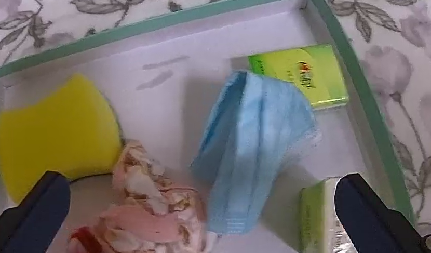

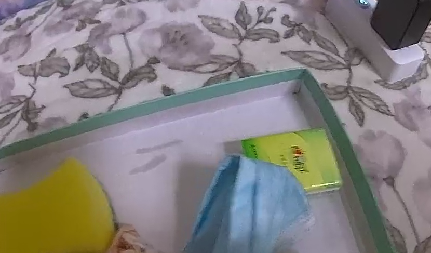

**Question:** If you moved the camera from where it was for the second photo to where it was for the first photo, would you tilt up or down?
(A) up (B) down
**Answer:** B

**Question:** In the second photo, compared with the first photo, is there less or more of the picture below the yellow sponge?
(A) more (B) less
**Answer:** B

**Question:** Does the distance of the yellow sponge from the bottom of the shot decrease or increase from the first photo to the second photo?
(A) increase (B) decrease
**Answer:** B

